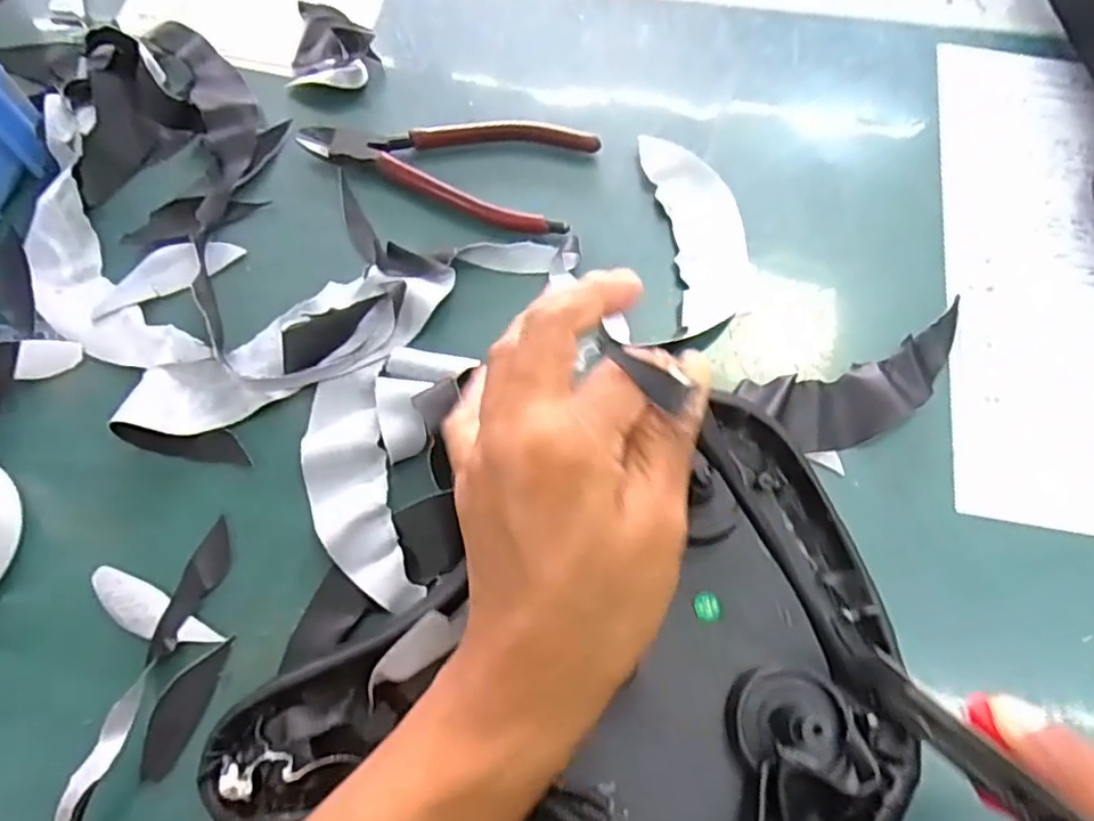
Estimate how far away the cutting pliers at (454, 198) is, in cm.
37.7
